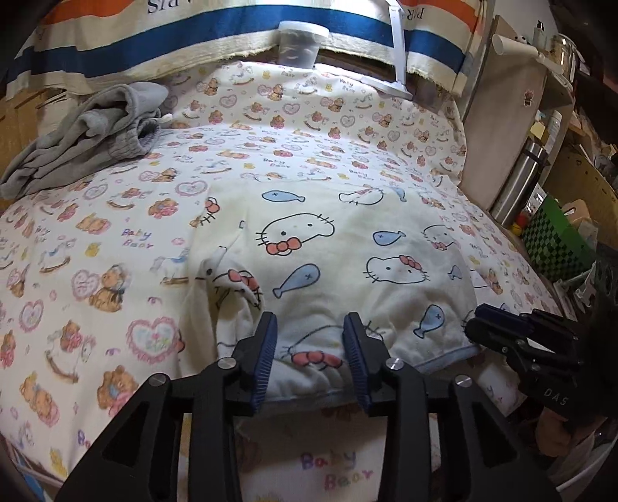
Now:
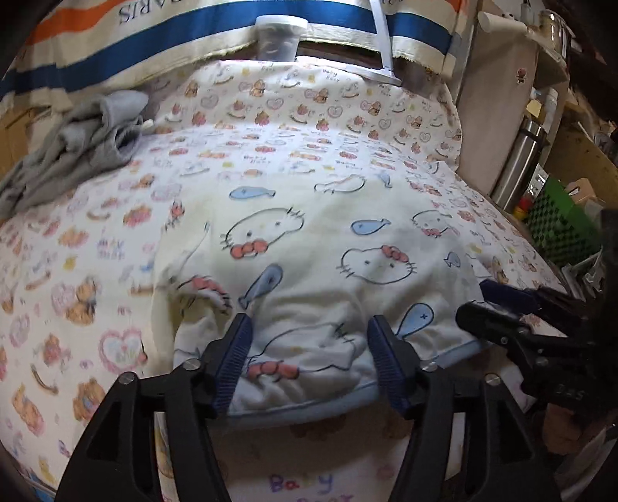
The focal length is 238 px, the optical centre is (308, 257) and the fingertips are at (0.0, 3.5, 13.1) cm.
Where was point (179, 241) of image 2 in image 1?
[215, 236]
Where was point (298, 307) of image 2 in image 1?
[331, 305]
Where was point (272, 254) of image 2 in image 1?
[306, 252]
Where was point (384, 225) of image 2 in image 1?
[400, 237]
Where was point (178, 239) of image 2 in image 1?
[214, 234]
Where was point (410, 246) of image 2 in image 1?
[422, 258]
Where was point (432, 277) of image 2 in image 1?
[441, 285]
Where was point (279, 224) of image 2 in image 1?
[311, 227]
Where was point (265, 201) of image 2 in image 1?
[297, 206]
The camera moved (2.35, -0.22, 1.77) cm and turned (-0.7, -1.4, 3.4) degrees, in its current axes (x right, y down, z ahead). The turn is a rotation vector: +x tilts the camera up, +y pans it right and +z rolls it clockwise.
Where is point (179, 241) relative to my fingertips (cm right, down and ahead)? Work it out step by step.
Match in image 1: (215, 236)
Lens distortion: too large to triangulate
Depth by eye ≈ 13.1 cm
Right of the camera ≈ -8.0 cm
Down from the camera ≈ -0.9 cm
Offset = (right, down, depth) - fingertips = (-8.0, -0.9, 13.1) - (0.0, 3.5, 13.1) = (-8.0, -4.4, 0.0) cm
Between the fingers? no
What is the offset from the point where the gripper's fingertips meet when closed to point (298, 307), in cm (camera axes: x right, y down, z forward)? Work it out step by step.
Match in image 1: (331, 305)
Lens distortion: small
Corrected for the turn = (331, 305) rotated by (0.7, 1.4, -3.4) degrees = (340, 300)
Shift in x = 340 - 298 = 42 px
Pixels from centre = 340 - 308 = 32 px
Depth = (focal length × move right - pixels from centre × move ahead) / shift = (238 × 2.35 - 32 × 1.77) / 42 = (559.3 - 56.64) / 42 = 502.66 / 42 = 12.0 cm
Right of the camera = (x - centre x) × depth / focal length = (298 - 308) × 12.0 / 238 = -0.5 cm
Down from the camera = (y - centre y) × depth / focal length = (307 - 257) × 12.0 / 238 = 2.5 cm
Offset = (right, down, depth) - fingertips = (-0.5, 2.5, 12.0) - (0.0, 3.5, 13.1) = (-0.5, -1.0, -1.1) cm
Between the fingers? maybe
